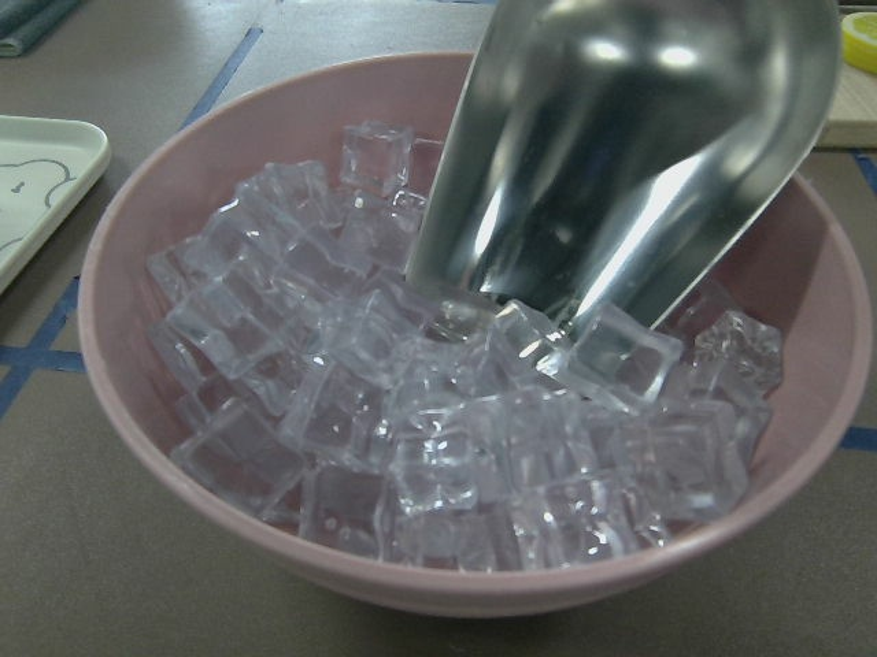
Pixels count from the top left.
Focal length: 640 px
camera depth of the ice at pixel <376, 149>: 242 mm
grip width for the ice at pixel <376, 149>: 26 mm
